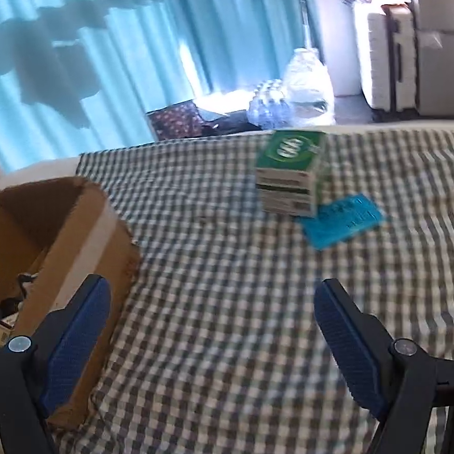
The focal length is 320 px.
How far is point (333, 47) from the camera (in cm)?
179.4
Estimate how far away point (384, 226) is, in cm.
36.0
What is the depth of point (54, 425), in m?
0.241
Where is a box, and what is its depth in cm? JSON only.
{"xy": [290, 163], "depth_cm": 38.1}
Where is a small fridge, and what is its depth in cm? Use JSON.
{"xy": [445, 4], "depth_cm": 108.2}
